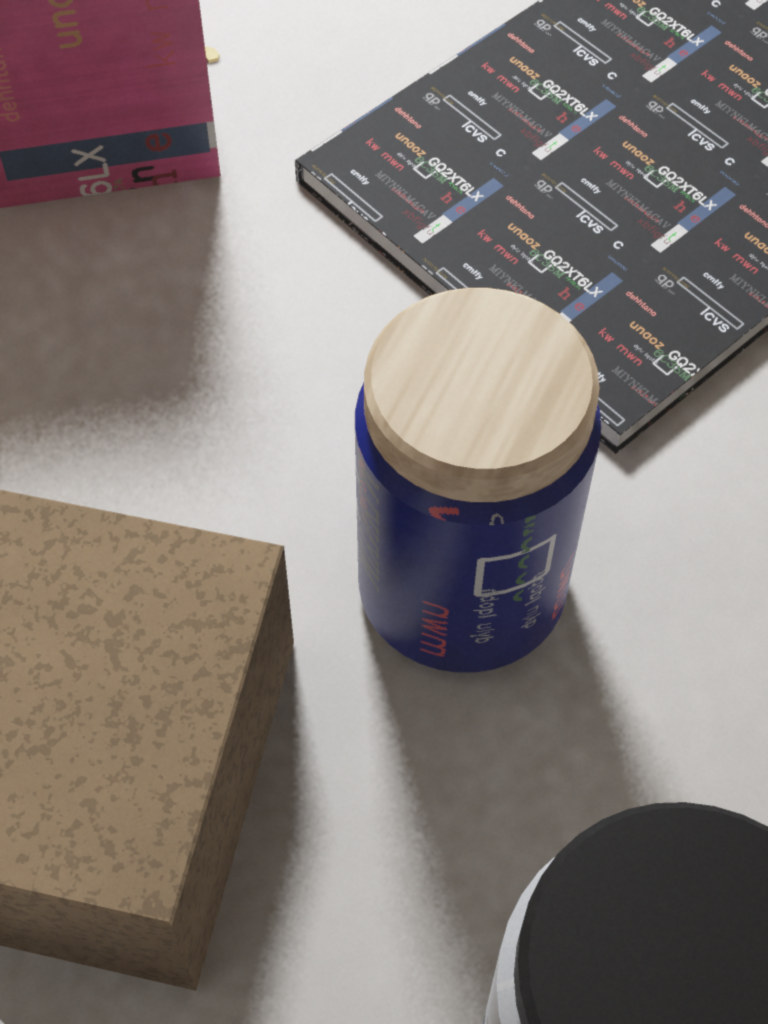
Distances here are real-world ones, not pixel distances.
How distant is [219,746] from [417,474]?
88 mm

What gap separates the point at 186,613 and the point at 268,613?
2.3 cm

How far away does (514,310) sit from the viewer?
1.392 feet

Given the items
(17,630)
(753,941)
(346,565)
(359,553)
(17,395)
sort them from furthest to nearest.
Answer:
(17,395)
(346,565)
(359,553)
(17,630)
(753,941)

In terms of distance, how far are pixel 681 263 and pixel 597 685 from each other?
0.541 feet

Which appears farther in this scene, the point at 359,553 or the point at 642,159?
the point at 642,159

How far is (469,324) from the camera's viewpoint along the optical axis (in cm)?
42.2

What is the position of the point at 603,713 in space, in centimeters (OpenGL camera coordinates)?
(6.8, -6.2, -49.0)

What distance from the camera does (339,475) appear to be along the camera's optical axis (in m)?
0.534

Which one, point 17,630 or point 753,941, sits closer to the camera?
point 753,941

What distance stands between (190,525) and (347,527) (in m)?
0.052

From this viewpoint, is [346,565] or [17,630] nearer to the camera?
[17,630]

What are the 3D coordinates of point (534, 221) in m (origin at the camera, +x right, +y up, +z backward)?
(0.055, 0.106, -0.576)

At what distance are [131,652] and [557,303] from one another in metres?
0.213

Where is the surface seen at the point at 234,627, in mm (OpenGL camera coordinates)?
(-41, -32, -434)

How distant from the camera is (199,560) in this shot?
44.4 cm

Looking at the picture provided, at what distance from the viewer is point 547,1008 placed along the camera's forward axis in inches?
12.22

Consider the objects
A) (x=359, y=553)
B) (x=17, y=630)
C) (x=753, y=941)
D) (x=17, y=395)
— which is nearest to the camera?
(x=753, y=941)

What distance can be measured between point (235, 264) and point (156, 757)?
22.8 centimetres

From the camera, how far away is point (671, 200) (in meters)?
0.582

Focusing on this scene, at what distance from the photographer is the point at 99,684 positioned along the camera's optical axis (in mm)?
425

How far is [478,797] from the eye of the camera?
1.559ft

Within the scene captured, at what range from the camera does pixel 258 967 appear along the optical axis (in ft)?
1.473
